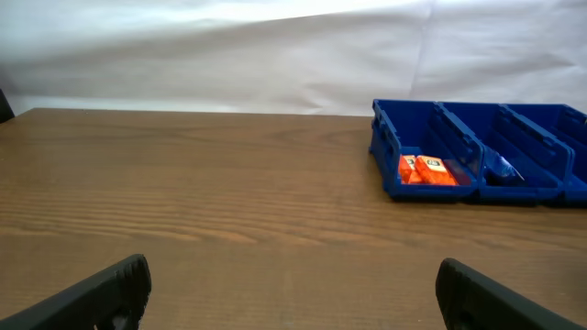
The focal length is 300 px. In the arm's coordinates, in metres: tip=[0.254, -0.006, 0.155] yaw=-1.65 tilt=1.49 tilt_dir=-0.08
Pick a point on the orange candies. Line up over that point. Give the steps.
Orange candies: at (422, 170)
Spot straight below the gripper: below the picture
Error right in the picture: about 0.161 m
Error up in the picture: about 0.272 m
Picture right, in the arm's axes = (cos(yaw), sin(yaw)) = (cos(-1.65), sin(-1.65)) = (-0.079, -0.997)
Picture up, in the arm's axes = (-sin(yaw), cos(yaw)) = (0.997, -0.079)
Move = error right * picture right + error up * picture up = 0.161 * (-0.079, -0.997) + 0.272 * (0.997, -0.079) = (0.258, -0.182) m
Goal = tip + move = (0.254, -0.006) + (0.258, -0.182) = (0.512, -0.188) m
Length of the move = sqrt(0.258^2 + (-0.182)^2) = 0.316 m
Lined up already (within 0.02 m)? 0.316 >= 0.02, so no
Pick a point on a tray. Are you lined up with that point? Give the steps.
Tray: at (431, 124)
Spot straight below the gripper: below the picture
Error right in the picture: about 0.201 m
Error up in the picture: about 0.372 m
Picture right, in the arm's axes = (cos(yaw), sin(yaw)) = (cos(-1.65), sin(-1.65)) = (-0.079, -0.997)
Picture up, in the arm's axes = (-sin(yaw), cos(yaw)) = (0.997, -0.079)
Move = error right * picture right + error up * picture up = 0.201 * (-0.079, -0.997) + 0.372 * (0.997, -0.079) = (0.355, -0.230) m
Goal = tip + move = (0.254, -0.006) + (0.355, -0.230) = (0.609, -0.236) m
Length of the move = sqrt(0.355^2 + (-0.230)^2) = 0.423 m
Lined up (within 0.02 m)? 0.423 >= 0.02, so no
